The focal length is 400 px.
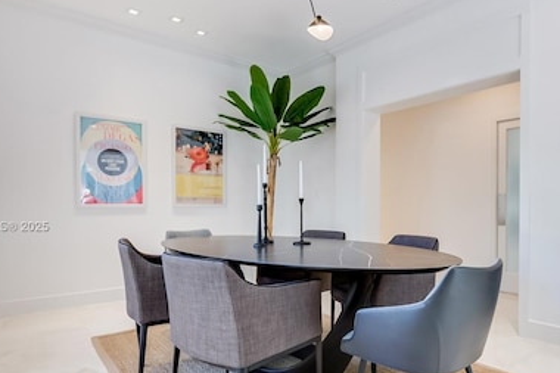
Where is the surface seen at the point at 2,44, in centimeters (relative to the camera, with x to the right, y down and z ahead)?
(-245, -124, 411)

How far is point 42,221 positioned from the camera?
417 cm

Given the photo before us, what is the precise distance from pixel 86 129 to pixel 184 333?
3.30 m

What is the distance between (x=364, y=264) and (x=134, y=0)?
355cm

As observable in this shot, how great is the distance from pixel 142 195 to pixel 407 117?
366cm

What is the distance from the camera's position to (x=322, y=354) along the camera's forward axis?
6.37ft

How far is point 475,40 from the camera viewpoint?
3.33m

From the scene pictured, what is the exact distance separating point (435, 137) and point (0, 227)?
16.2 ft

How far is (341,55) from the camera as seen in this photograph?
483cm

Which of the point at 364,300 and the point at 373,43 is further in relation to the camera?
the point at 373,43

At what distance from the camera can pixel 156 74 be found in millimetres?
4870

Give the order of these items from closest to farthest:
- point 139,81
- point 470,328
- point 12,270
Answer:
point 470,328, point 12,270, point 139,81

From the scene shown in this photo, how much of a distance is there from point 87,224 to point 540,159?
428cm

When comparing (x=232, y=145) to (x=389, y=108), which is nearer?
(x=389, y=108)

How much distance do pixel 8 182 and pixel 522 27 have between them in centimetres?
464

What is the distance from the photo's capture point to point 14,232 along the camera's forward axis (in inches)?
159

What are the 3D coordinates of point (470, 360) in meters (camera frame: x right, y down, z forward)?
(0.78, 0.71, 1.46)

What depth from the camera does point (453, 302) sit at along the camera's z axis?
4.48ft

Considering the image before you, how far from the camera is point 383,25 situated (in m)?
4.13

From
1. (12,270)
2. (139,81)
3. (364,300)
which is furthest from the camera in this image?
(139,81)

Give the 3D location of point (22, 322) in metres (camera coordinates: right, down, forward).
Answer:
(-2.23, 1.22, 3.72)

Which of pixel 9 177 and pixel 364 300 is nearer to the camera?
pixel 364 300

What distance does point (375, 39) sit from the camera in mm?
4346
